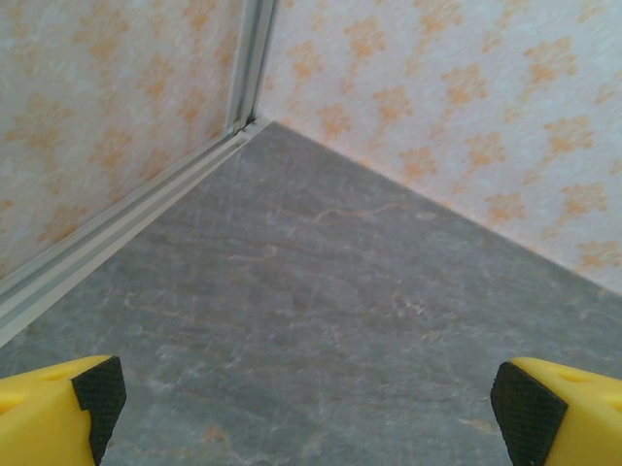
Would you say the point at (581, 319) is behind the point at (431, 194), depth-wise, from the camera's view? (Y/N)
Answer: N
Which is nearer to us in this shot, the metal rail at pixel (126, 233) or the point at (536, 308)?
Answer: the metal rail at pixel (126, 233)
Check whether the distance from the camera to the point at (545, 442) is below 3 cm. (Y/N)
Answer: N
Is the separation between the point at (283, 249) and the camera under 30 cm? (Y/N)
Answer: N
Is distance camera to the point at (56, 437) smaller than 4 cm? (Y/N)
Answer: N
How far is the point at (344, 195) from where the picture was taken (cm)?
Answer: about 52.8 cm
